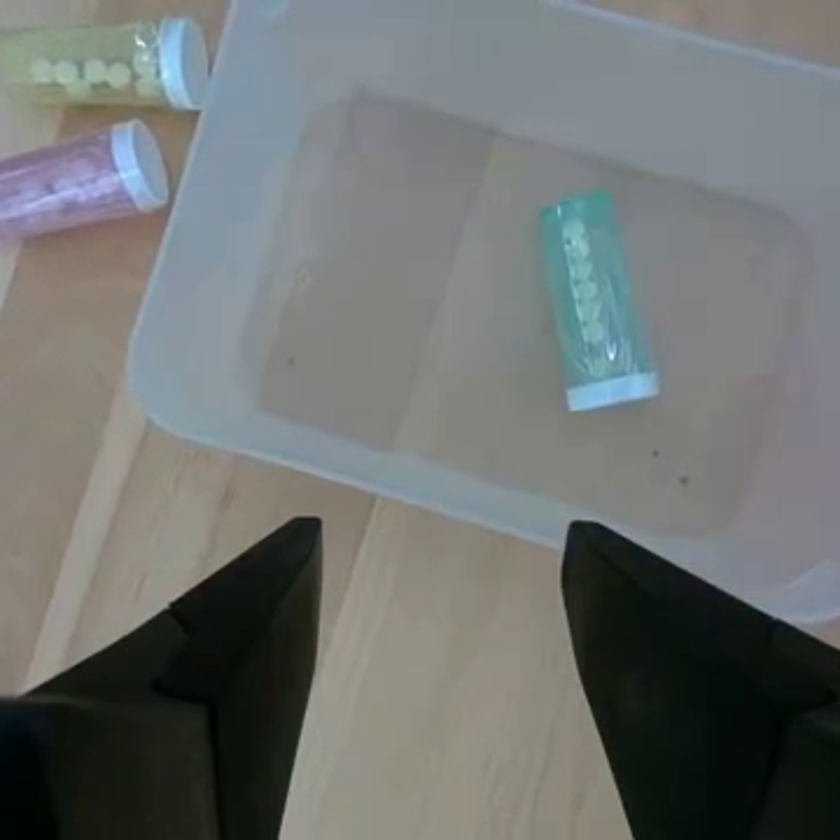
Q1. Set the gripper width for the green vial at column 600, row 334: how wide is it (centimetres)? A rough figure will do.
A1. Around 2 cm.

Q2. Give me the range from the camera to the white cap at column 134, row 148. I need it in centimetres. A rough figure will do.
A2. Around 23 cm.

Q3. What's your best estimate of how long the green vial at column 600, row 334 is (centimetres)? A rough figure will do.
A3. Around 6 cm.

